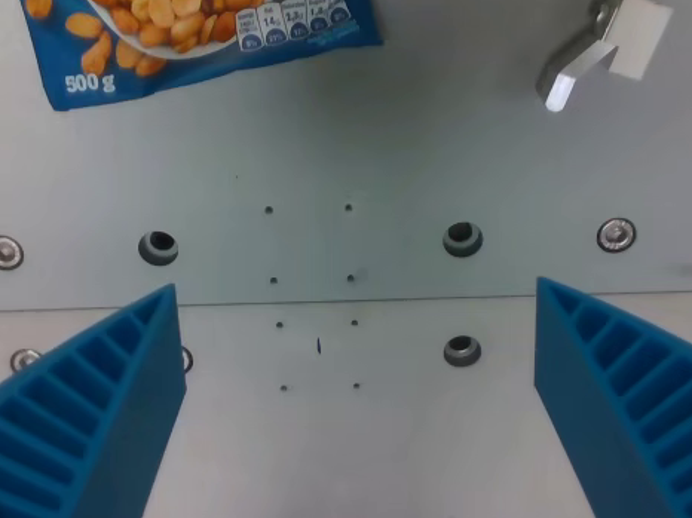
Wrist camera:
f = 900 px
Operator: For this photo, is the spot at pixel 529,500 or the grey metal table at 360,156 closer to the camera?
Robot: grey metal table at 360,156
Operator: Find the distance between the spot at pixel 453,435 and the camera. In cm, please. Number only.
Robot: 46.9
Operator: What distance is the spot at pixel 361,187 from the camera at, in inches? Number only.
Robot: 15.9
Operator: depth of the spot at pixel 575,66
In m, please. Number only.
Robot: 0.359
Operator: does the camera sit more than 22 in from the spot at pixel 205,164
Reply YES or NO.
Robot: NO
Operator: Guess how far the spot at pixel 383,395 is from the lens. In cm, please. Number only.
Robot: 45.7
